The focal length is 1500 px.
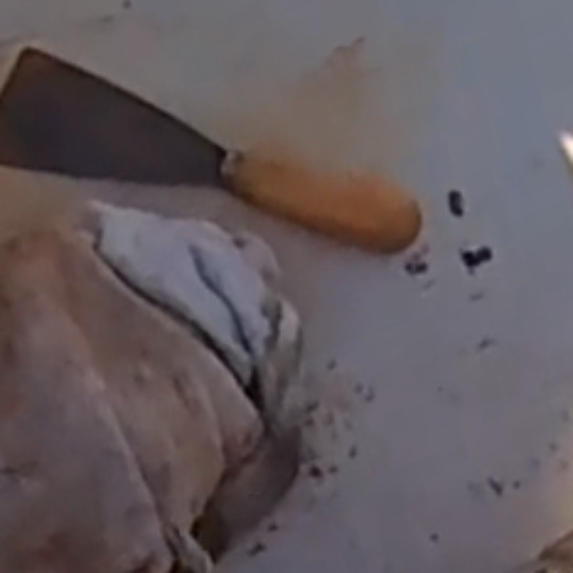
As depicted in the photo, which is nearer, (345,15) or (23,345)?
(23,345)

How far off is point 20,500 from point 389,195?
199mm

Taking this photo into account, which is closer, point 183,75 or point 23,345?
point 23,345

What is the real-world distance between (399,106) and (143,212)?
0.126 metres

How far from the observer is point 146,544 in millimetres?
530

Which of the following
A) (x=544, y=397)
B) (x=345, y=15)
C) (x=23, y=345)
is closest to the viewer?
(x=23, y=345)

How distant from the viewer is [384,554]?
0.589 meters

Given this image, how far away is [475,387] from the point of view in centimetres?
62.2

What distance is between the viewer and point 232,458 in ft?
1.915

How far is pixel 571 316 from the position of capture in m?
0.637

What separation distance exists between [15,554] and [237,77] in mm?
251

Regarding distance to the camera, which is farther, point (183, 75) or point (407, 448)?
point (183, 75)

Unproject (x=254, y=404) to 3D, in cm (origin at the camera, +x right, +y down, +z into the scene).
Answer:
(-1.3, 4.7, 59.1)

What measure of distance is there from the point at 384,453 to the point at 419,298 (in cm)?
7.1

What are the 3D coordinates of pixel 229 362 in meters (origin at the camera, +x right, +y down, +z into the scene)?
(-0.022, 0.030, 0.589)

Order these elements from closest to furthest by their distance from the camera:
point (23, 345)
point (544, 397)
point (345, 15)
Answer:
point (23, 345), point (544, 397), point (345, 15)

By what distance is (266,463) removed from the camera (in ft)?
1.956

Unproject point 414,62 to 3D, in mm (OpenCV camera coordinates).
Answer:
(56, -99, 679)

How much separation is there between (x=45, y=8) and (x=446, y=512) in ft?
0.957

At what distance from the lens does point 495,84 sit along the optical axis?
0.673 meters

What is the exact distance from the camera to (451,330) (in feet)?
2.077

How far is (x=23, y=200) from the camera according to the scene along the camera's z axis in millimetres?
646

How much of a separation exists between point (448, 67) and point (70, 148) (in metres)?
0.171
